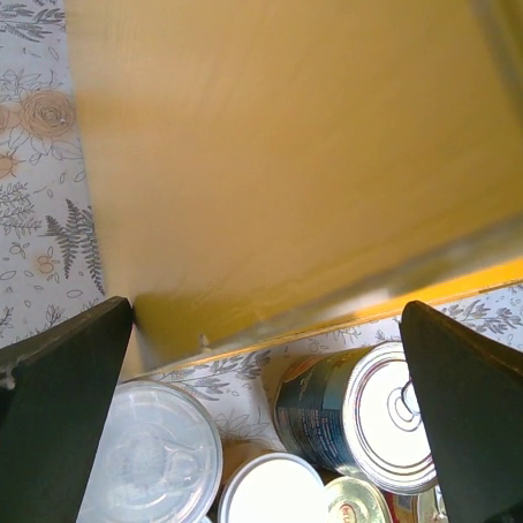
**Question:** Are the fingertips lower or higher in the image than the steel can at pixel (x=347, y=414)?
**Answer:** higher

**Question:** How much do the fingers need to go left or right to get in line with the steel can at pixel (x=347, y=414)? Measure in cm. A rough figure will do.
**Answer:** 5 right

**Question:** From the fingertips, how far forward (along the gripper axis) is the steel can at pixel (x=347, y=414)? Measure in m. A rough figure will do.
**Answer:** 0.01

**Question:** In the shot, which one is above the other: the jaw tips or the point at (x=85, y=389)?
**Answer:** the jaw tips

